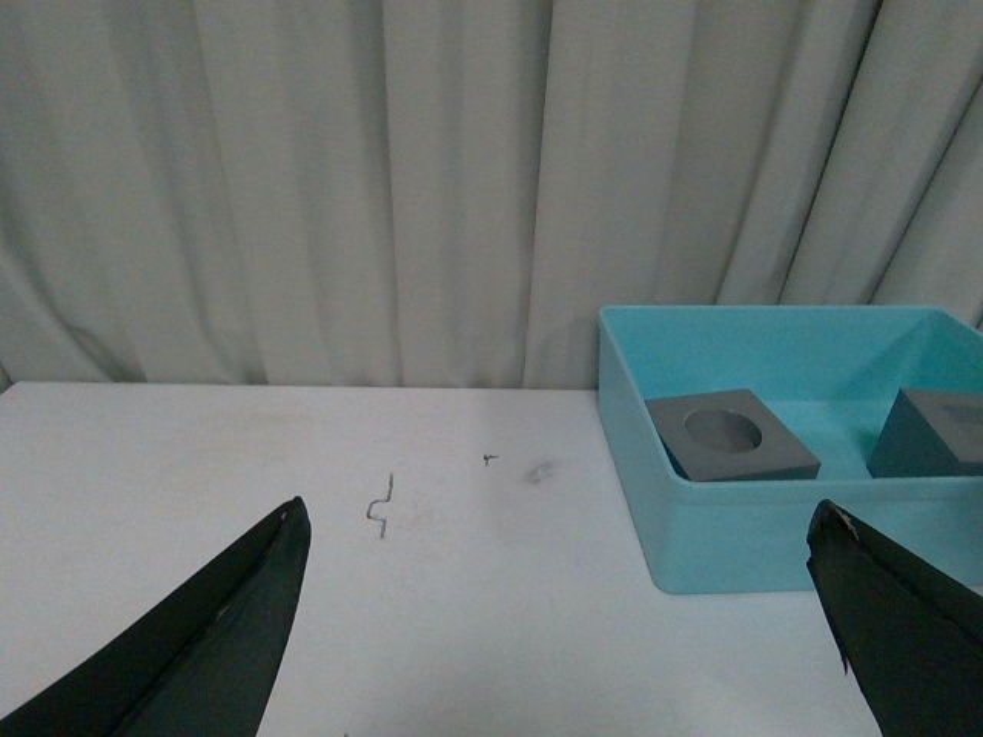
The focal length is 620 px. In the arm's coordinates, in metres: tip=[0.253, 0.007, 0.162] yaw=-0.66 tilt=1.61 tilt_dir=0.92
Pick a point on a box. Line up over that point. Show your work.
Box: at (722, 538)
Going straight down, the gripper lands: below the image
Gap right in the image: about 0.136 m
Gap up in the image: about 0.199 m
Image right, in the arm's axes = (cos(yaw), sin(yaw)) = (cos(-0.66), sin(-0.66)) = (0.790, -0.613)
Image up, in the arm's axes = (-sin(yaw), cos(yaw)) = (0.613, 0.790)
Move = gap right * image right + gap up * image up = 0.136 * (0.790, -0.613) + 0.199 * (0.613, 0.790) = (0.229, 0.074) m
Target = tip + move = (0.253, 0.007) + (0.229, 0.074) = (0.482, 0.081) m
Distance to move = sqrt(0.229^2 + 0.074^2) = 0.241 m
Already lined up (within 0.02 m)? 0.241 >= 0.02, so no
